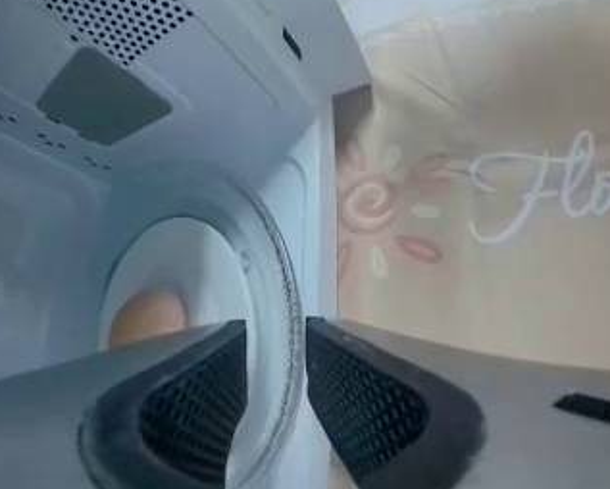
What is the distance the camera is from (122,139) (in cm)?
19.1

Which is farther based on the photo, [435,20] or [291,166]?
[435,20]

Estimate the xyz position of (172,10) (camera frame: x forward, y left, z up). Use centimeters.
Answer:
(9.2, 5.7, 10.1)

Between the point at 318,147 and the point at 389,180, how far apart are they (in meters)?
0.06

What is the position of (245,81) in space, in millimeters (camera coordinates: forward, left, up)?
(138, 31, 87)

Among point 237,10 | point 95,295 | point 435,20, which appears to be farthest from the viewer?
point 95,295

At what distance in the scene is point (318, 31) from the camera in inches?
5.80

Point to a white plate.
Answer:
(179, 293)

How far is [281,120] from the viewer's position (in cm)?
16.5

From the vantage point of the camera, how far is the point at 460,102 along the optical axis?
0.18 meters

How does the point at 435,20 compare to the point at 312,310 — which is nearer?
the point at 312,310

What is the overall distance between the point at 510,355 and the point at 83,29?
0.910 ft

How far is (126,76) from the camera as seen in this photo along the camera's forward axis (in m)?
0.13

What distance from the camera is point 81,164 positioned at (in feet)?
0.73

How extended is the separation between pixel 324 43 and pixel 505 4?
17.1 cm

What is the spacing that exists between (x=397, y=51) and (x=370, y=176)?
118mm

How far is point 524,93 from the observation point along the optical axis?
0.512ft

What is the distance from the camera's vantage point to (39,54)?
0.334 ft
